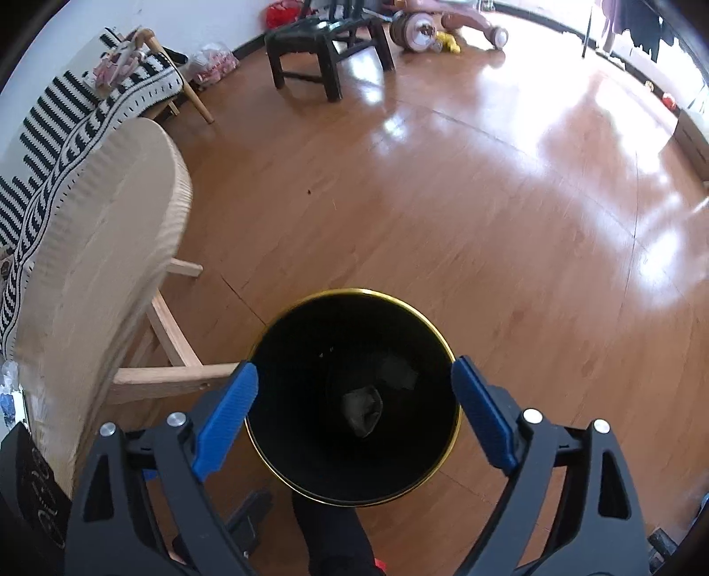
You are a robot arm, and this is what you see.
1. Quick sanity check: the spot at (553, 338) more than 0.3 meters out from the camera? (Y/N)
Y
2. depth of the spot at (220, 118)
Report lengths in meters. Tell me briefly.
Maybe 1.008 meters.
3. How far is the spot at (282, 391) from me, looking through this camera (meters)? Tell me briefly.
Maybe 0.375 meters.
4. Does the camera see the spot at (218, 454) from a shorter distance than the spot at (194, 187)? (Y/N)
Y
